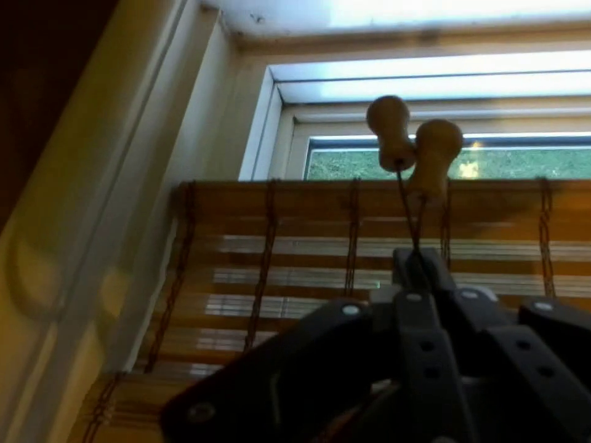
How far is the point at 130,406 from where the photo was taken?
223mm

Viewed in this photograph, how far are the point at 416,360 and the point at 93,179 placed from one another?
216 millimetres

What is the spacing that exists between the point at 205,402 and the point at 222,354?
16.5 cm

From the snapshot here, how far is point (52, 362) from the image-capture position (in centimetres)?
22.2

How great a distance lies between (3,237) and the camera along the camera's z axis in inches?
9.35

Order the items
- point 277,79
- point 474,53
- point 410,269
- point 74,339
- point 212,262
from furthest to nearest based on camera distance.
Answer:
point 277,79
point 474,53
point 212,262
point 74,339
point 410,269

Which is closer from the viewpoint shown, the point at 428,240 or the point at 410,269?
the point at 410,269

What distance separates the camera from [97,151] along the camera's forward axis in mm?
261

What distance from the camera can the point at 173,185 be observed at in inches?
11.53

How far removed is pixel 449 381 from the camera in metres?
0.084

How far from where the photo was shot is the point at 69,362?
0.228 m

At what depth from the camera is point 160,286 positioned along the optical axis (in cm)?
27.8

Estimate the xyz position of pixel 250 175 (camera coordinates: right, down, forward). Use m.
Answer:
(-0.032, -0.034, 0.335)

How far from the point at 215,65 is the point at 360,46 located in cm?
11.4

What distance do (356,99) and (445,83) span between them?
0.076 m

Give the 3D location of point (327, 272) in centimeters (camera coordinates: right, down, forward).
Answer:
(1.9, 3.0, 26.2)

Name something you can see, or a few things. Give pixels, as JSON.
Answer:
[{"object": "thin pull cord", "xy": [415, 236]}]

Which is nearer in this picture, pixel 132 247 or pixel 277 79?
pixel 132 247
